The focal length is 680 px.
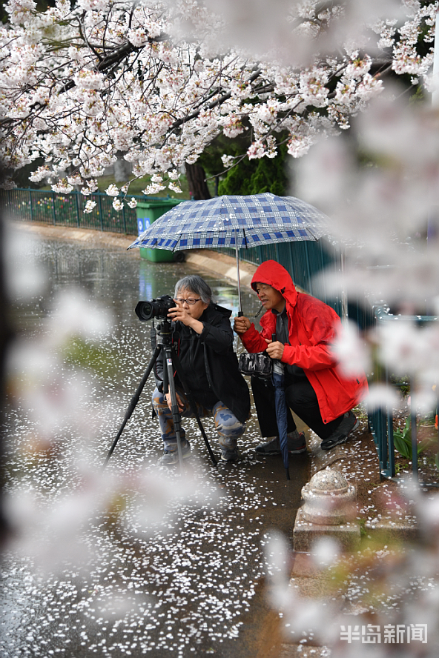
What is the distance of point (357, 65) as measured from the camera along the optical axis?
215 inches

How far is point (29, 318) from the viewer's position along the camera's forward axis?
32.5 ft

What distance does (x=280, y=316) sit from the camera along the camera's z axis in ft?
14.1

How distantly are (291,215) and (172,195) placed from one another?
25628 millimetres

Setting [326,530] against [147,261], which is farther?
[147,261]

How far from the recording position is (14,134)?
683 centimetres

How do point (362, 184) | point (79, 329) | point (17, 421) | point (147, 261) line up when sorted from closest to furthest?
point (362, 184), point (17, 421), point (79, 329), point (147, 261)

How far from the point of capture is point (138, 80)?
24.1ft

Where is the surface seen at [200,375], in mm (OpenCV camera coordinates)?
(-120, 294, 4312)

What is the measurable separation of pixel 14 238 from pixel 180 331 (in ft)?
59.8

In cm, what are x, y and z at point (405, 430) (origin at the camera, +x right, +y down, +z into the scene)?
(103, 57, 378)

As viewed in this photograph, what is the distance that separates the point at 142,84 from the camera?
23.4 ft

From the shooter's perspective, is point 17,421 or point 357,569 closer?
point 357,569

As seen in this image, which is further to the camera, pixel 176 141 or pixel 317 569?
pixel 176 141

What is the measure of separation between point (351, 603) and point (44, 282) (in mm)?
11476

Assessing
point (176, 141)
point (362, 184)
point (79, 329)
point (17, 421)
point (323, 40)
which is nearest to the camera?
point (362, 184)

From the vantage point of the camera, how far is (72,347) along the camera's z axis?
8.20 metres

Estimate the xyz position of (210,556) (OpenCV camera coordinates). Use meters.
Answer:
(-0.04, 1.09, 3.27)

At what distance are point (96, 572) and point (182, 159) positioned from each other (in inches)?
229

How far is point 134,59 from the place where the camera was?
704cm

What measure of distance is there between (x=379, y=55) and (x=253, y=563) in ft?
24.1

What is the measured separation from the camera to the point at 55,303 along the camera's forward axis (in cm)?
1116

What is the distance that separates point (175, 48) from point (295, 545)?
542 centimetres
